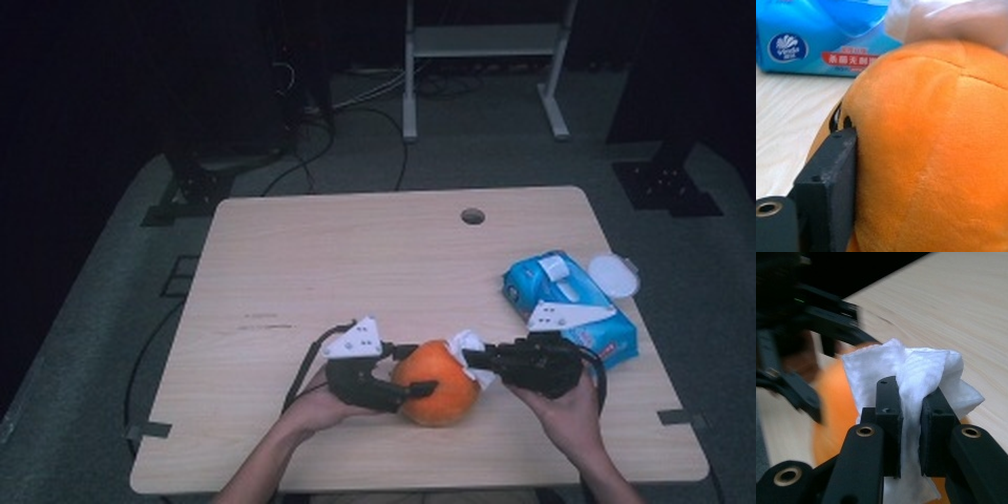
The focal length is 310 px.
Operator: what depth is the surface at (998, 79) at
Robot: ~8.5 centimeters.
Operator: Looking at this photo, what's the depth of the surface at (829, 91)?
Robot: ~31.5 centimeters.
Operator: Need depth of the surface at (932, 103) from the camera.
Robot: ~8.2 centimeters.
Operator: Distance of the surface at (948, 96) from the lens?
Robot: ~8.2 centimeters.
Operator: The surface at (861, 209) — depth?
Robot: ~8.5 centimeters.
